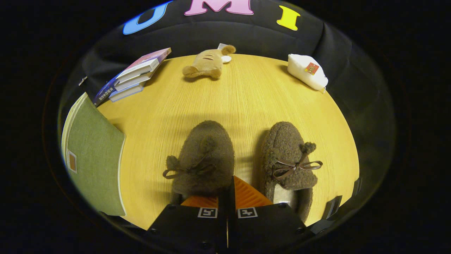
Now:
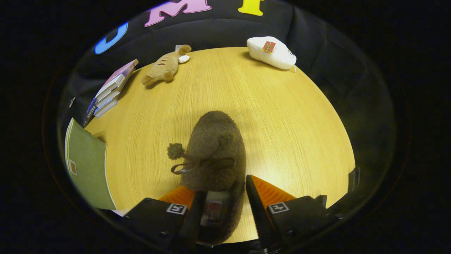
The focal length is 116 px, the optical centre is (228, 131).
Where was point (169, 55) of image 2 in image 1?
[212, 51]
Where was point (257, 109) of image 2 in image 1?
[302, 123]
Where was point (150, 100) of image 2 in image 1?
[194, 93]
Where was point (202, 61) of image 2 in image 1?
[244, 66]
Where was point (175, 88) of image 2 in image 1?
[223, 87]
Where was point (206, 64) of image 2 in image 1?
[250, 71]
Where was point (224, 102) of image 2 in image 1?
[277, 113]
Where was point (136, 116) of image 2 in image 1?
[174, 108]
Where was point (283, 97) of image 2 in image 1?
[317, 115]
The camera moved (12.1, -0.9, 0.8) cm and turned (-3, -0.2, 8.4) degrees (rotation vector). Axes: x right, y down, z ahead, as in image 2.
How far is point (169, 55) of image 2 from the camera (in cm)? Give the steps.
Same point in image 1: (212, 51)
Lens distortion: too large to triangulate
Depth: about 31.0 cm
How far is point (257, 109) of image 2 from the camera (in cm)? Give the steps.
Same point in image 1: (302, 123)
Lens distortion: too large to triangulate
Depth: about 24.0 cm
